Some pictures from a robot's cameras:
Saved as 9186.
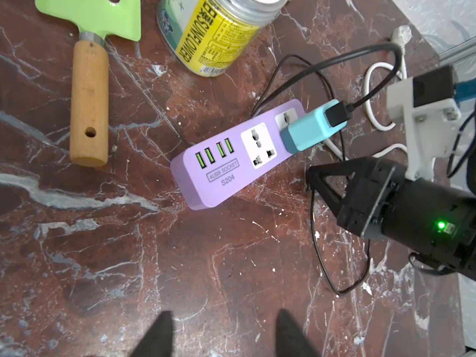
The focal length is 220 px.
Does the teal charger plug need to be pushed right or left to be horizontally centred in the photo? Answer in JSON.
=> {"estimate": "left"}
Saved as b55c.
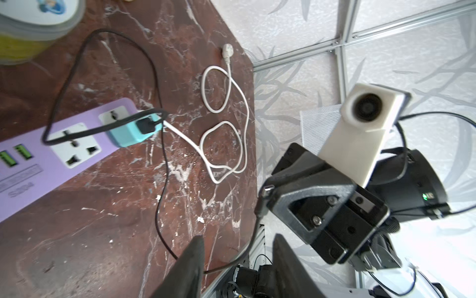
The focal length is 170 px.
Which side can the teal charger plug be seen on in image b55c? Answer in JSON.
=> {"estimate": "left"}
